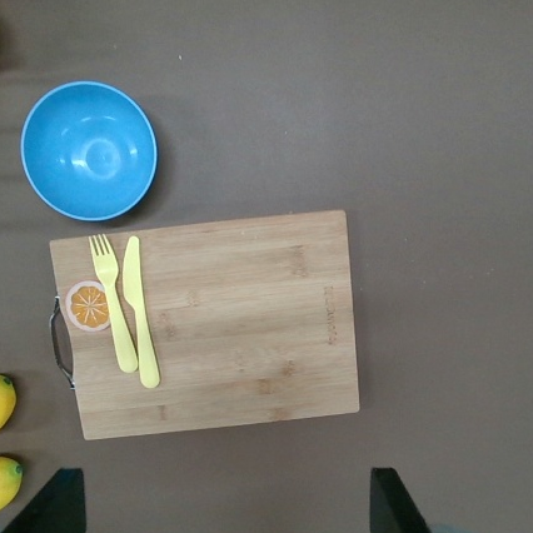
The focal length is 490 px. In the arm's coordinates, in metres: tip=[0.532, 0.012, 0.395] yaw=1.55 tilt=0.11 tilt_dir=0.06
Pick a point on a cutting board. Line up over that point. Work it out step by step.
Cutting board: pixel (248, 295)
Spot straight below the gripper: (247, 283)
Error right in the image: about 0.000 m
Error up in the image: about -0.014 m
Image right, in the arm's axes = (cos(yaw), sin(yaw)) = (cos(1.55), sin(1.55)) = (0.021, 1.000)
Image up, in the arm's axes = (-sin(yaw), cos(yaw)) = (-1.000, 0.021)
Move = error right * image right + error up * image up = 0.000 * (0.021, 1.000) + (-0.014) * (-1.000, 0.021) = (0.014, 0.000) m
Goal = tip + move = (0.532, 0.012) + (0.014, 0.000) = (0.546, 0.012) m
Distance to move = sqrt(0.014^2 + 0.000^2) = 0.014 m
Already lined up (within 0.02 m)? 0.014 < 0.02, so yes
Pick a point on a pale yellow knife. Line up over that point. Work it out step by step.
Pale yellow knife: pixel (131, 265)
Spot straight below the gripper: (247, 283)
Error right in the image: about -0.127 m
Error up in the image: about 0.024 m
Image right, in the arm's axes = (cos(yaw), sin(yaw)) = (cos(1.55), sin(1.55)) = (0.021, 1.000)
Image up, in the arm's axes = (-sin(yaw), cos(yaw)) = (-1.000, 0.021)
Move = error right * image right + error up * image up = -0.127 * (0.021, 1.000) + 0.024 * (-1.000, 0.021) = (-0.027, -0.126) m
Goal = tip + move = (0.532, 0.012) + (-0.027, -0.126) = (0.505, -0.114) m
Distance to move = sqrt((-0.027)^2 + (-0.126)^2) = 0.129 m
Already lined up (within 0.02 m)? 0.129 >= 0.02, so no
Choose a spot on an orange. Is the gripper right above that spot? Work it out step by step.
Orange: pixel (86, 305)
Spot straight below the gripper: (247, 283)
Error right in the image: about -0.180 m
Error up in the image: about -0.020 m
Image right, in the arm's axes = (cos(yaw), sin(yaw)) = (cos(1.55), sin(1.55)) = (0.021, 1.000)
Image up, in the arm's axes = (-sin(yaw), cos(yaw)) = (-1.000, 0.021)
Move = error right * image right + error up * image up = -0.180 * (0.021, 1.000) + (-0.020) * (-1.000, 0.021) = (0.016, -0.180) m
Goal = tip + move = (0.532, 0.012) + (0.016, -0.180) = (0.548, -0.168) m
Distance to move = sqrt(0.016^2 + (-0.180)^2) = 0.181 m
Lined up (within 0.02 m)? 0.181 >= 0.02, so no
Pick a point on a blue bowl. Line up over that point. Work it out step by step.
Blue bowl: pixel (89, 152)
Spot straight below the gripper: (247, 283)
Error right in the image: about -0.166 m
Error up in the image: about 0.148 m
Image right, in the arm's axes = (cos(yaw), sin(yaw)) = (cos(1.55), sin(1.55)) = (0.021, 1.000)
Image up, in the arm's axes = (-sin(yaw), cos(yaw)) = (-1.000, 0.021)
Move = error right * image right + error up * image up = -0.166 * (0.021, 1.000) + 0.148 * (-1.000, 0.021) = (-0.151, -0.163) m
Goal = tip + move = (0.532, 0.012) + (-0.151, -0.163) = (0.381, -0.151) m
Distance to move = sqrt((-0.151)^2 + (-0.163)^2) = 0.222 m
Already lined up (within 0.02 m)? 0.222 >= 0.02, so no
